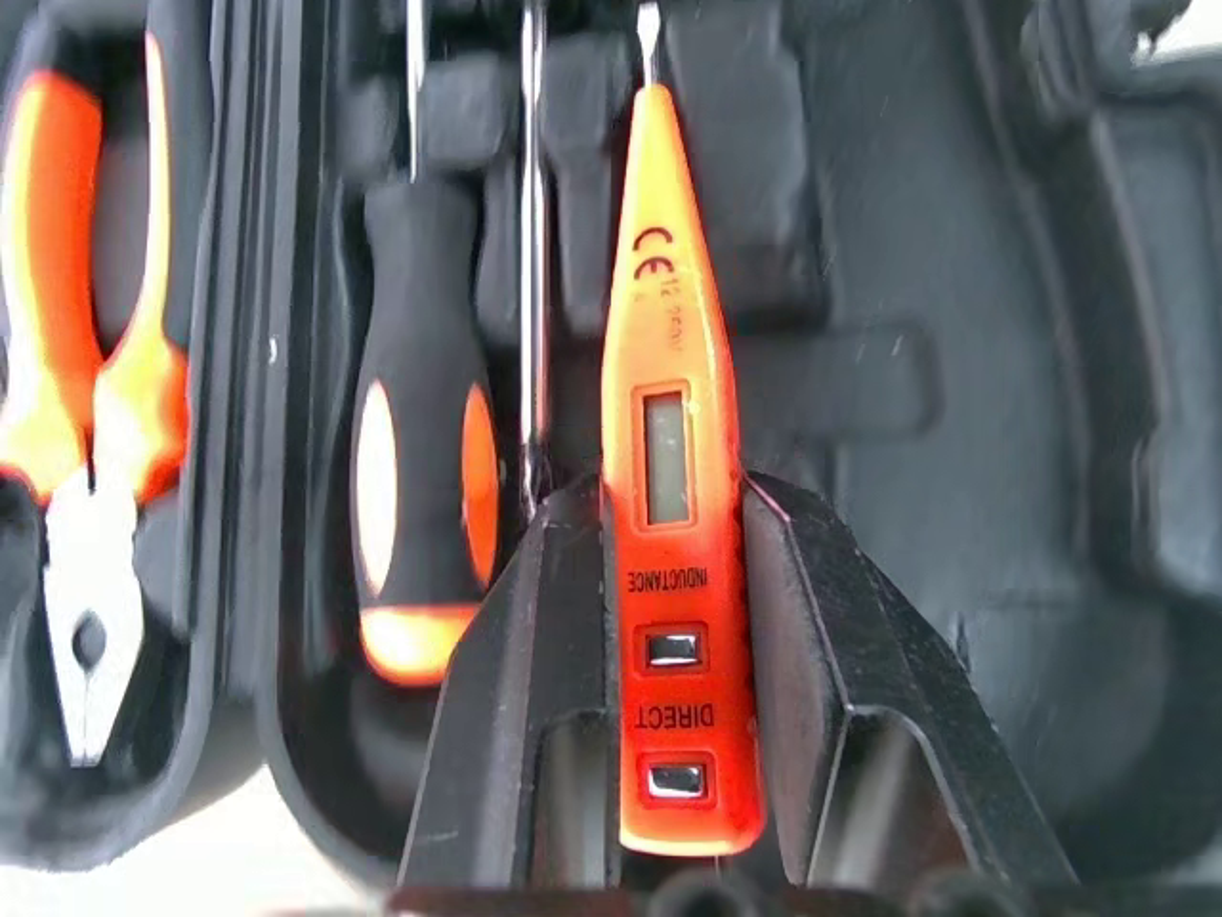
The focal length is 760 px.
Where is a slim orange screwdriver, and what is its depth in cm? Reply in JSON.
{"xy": [673, 476], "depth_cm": 9.1}
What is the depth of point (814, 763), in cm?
6.4
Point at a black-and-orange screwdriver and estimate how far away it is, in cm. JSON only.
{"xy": [426, 469], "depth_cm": 11.3}
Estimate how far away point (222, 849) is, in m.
0.142
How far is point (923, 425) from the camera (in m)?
0.110
